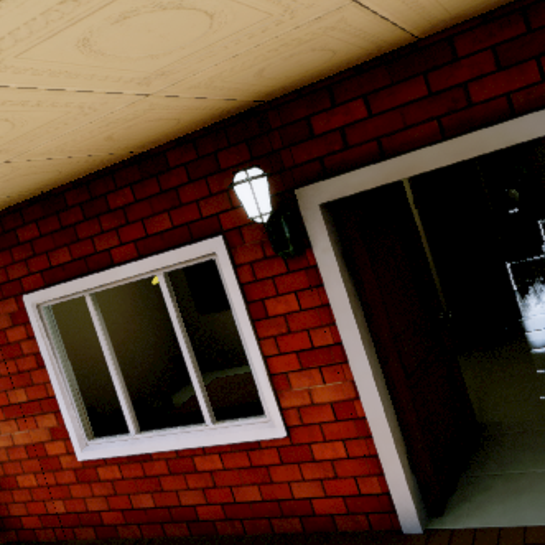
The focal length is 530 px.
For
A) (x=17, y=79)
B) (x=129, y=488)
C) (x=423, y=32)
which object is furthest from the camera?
(x=129, y=488)

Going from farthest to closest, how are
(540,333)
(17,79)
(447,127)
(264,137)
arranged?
1. (540,333)
2. (264,137)
3. (447,127)
4. (17,79)

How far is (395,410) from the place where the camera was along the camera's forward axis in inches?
134

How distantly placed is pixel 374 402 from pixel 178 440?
5.33 feet

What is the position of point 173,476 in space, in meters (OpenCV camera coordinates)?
(-0.68, 1.48, 4.35)

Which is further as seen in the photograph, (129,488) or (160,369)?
(160,369)

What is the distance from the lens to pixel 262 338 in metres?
3.62

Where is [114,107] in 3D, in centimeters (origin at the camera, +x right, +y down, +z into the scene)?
(-68, -74, 237)

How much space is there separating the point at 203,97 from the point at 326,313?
4.90 feet

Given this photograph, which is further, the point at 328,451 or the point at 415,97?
the point at 328,451

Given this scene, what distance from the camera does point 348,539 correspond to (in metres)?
3.62

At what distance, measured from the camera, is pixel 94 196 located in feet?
13.2

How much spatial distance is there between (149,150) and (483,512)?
10.4 ft

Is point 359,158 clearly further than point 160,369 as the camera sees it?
No

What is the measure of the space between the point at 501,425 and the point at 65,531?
3772 millimetres

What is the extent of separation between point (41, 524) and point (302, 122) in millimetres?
4299

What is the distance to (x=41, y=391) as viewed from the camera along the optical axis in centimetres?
484

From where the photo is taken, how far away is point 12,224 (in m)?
4.52

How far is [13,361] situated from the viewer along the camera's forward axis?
16.1ft

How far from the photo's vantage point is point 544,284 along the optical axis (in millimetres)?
6980

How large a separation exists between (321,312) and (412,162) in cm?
112

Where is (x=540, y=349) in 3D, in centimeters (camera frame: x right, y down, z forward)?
(271, 77, 509)

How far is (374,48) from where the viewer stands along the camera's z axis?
8.32 ft
